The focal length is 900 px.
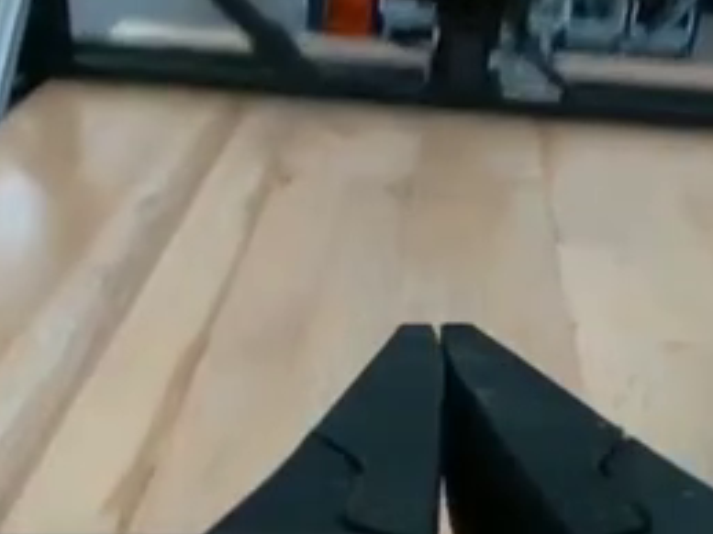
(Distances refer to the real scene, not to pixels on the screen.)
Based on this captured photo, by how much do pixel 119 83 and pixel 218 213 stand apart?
256 millimetres

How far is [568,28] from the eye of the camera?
2.252 m

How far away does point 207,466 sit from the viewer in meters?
0.375

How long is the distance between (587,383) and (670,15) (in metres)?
2.012

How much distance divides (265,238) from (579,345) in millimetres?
196

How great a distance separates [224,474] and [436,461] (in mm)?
313

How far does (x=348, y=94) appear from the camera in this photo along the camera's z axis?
74.4 centimetres

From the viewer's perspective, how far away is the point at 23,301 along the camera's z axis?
470 mm

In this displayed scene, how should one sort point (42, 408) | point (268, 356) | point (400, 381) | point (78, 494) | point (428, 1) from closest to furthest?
1. point (400, 381)
2. point (78, 494)
3. point (42, 408)
4. point (268, 356)
5. point (428, 1)

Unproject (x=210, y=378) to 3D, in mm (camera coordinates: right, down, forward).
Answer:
(-69, 52, 425)

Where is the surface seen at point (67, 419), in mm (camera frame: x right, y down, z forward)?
(-127, 66, 393)

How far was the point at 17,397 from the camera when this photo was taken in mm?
404

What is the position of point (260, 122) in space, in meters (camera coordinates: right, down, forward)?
(-0.077, -0.115, 0.701)

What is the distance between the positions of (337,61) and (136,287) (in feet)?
1.148

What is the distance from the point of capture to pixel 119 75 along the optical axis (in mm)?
758

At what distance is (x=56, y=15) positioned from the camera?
2.418 feet

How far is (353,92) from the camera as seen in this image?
74.2 centimetres

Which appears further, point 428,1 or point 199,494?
point 428,1

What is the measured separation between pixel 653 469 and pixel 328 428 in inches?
1.04

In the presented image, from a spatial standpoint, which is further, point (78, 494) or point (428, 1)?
point (428, 1)

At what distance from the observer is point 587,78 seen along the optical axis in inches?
30.76

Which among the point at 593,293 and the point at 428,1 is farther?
the point at 428,1

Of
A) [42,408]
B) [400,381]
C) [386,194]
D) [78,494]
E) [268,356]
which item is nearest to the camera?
[400,381]
